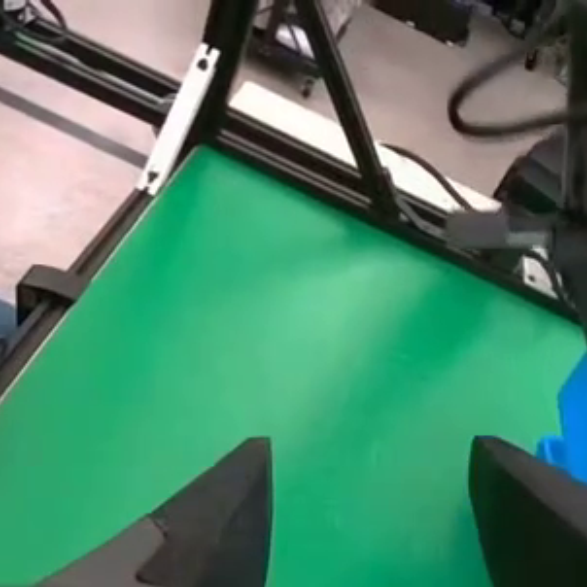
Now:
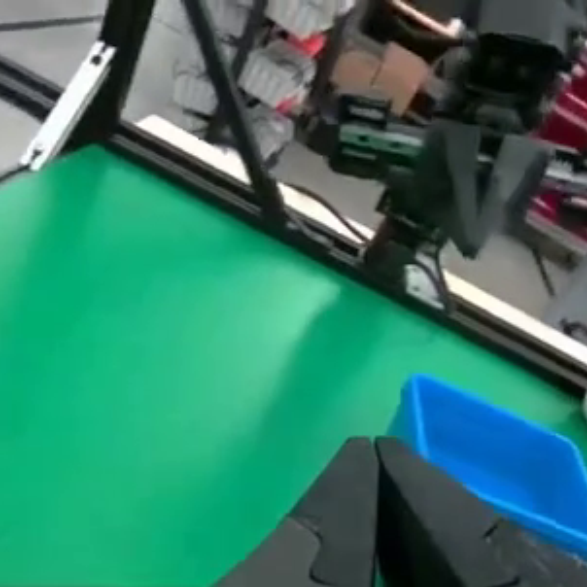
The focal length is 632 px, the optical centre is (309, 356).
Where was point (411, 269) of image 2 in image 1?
[526, 259]
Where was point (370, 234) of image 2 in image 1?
[475, 200]
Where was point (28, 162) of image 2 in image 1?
[145, 186]
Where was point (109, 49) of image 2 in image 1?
[214, 52]
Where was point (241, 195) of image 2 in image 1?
[350, 184]
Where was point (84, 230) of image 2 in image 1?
[212, 271]
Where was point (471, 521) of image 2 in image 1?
on the gripper
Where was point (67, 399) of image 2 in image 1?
hidden
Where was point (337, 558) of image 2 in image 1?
on the gripper
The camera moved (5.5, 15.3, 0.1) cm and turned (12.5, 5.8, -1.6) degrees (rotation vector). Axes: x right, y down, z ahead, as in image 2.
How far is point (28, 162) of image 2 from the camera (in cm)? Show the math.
Same point in image 1: (145, 186)
Lens distortion: small
Without the rotation = (145, 186) rotated by (-12.5, -5.8, 1.6) degrees = (84, 320)
Shift in y = 320 - 162 = 158 px
Pixels from centre = 320 - 356 = -36 px
Depth = (focal length * move down - pixels from centre * move ahead) / shift = (632 * 15.3 - (-36) * 0.1) / 158 = (9669.6 - (-3.6)) / 158 = 9673.2 / 158 = 61.2 cm
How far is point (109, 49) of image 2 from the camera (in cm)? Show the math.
Same point in image 1: (214, 52)
Lens distortion: small
Without the rotation = (214, 52) rotated by (-12.5, -5.8, 1.6) degrees = (163, 201)
Shift in y = 201 - 49 = 152 px
Pixels from centre = 201 - 356 = -155 px
Depth = (focal length * move down - pixels from centre * move ahead) / shift = (632 * 15.3 - (-155) * 0.1) / 152 = (9669.6 - (-15.5)) / 152 = 9685.1 / 152 = 63.7 cm
